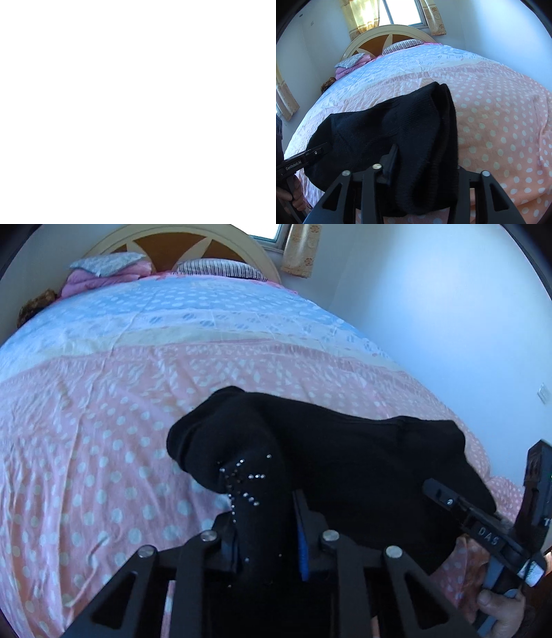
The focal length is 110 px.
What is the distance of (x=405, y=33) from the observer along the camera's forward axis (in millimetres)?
1317

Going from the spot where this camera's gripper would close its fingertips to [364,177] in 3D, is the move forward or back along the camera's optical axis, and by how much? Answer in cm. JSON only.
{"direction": "back", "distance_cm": 6.7}

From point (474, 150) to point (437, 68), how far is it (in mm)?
314

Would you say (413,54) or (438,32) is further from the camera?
(438,32)

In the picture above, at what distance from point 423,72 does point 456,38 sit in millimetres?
1859

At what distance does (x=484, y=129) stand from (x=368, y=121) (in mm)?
160

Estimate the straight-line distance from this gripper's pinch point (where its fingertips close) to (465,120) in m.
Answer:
0.076

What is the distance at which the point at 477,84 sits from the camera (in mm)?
201

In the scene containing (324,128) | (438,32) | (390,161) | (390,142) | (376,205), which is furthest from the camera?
(438,32)

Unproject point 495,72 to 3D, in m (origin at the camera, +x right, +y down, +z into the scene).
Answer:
(0.254, -0.149, 0.240)

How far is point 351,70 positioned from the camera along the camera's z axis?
113.3 cm

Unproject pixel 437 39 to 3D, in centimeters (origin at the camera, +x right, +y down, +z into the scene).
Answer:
(39.5, -137.9, 143.1)

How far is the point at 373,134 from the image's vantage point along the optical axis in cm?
13.1

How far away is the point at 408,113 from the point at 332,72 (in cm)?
231.0

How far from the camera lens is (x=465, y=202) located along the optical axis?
0.134ft

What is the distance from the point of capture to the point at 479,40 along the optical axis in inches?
43.06

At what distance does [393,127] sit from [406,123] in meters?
0.020

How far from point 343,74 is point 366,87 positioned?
1.206 m

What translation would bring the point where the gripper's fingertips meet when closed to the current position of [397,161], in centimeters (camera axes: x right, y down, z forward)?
(-1.7, 0.2, -4.0)

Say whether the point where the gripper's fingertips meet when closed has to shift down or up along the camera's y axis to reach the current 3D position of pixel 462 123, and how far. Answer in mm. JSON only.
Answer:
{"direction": "up", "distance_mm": 30}

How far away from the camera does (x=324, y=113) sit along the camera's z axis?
1.238ft

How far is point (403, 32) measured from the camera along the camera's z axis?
4.255 feet

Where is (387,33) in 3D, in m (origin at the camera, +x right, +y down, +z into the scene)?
(-0.453, -1.385, 1.278)

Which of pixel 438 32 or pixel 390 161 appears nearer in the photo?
pixel 390 161

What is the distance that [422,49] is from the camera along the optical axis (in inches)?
31.55

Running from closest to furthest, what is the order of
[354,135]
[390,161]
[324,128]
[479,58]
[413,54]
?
[390,161] < [354,135] < [324,128] < [479,58] < [413,54]

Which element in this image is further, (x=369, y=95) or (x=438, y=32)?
(x=438, y=32)
